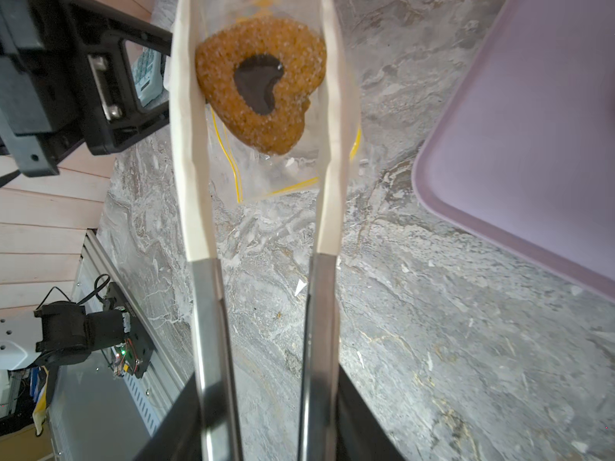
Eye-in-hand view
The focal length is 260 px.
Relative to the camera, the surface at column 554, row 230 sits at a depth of 191 mm.
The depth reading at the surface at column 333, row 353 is 69 mm.
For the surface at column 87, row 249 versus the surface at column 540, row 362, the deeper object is the surface at column 87, row 249.
